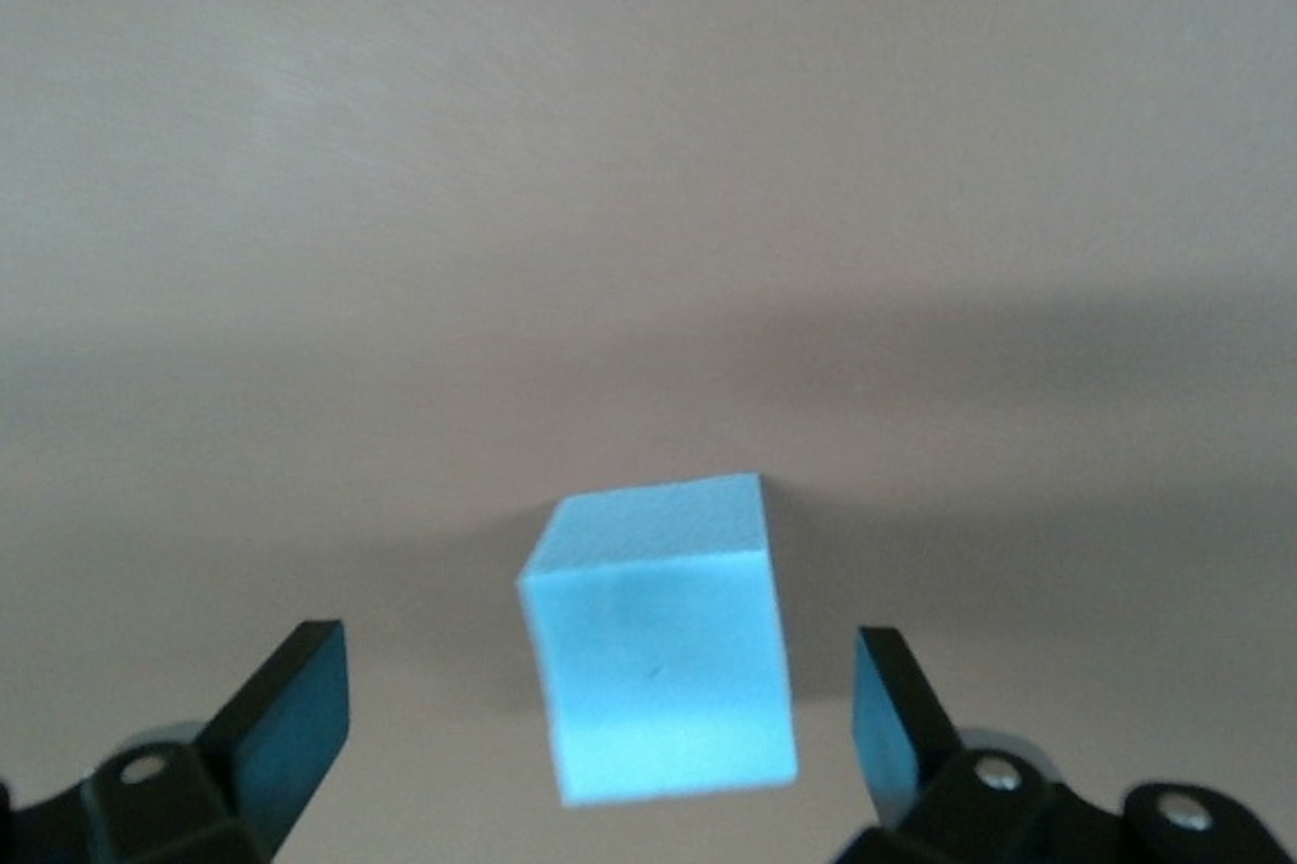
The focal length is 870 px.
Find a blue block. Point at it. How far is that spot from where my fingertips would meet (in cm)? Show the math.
Where the fingertips would meet: at (609, 646), depth: about 16.4 cm
Blue block: at (648, 583), depth: about 19.6 cm
Forward = object depth - fingertip depth = 19.6 - 16.4 = 3.2 cm
Right of the fingertips: about 0.7 cm
Down from the fingertips: about -0.3 cm
Total distance = sqrt(forward^2 + right^2 + down^2) = sqrt(3.2^2 + 0.7^2 + (-0.3)^2) = 3.3 cm
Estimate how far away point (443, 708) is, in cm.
27.5
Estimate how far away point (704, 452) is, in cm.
25.7
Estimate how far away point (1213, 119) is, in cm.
23.4
